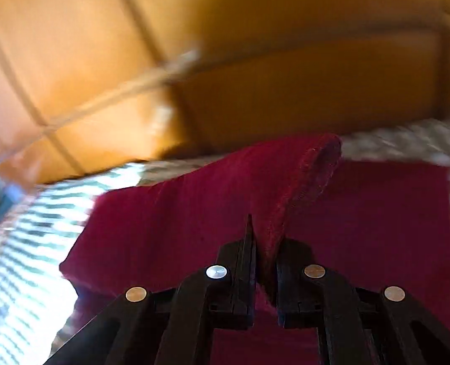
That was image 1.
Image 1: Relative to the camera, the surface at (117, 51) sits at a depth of 0.33 m.
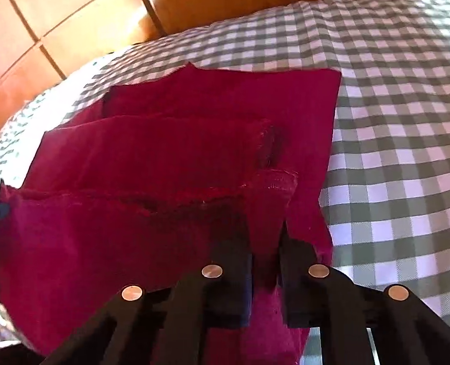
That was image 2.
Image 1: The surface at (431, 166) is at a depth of 0.21 m.
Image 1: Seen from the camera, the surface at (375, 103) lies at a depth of 0.30 m.
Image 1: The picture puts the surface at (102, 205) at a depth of 0.38 m.
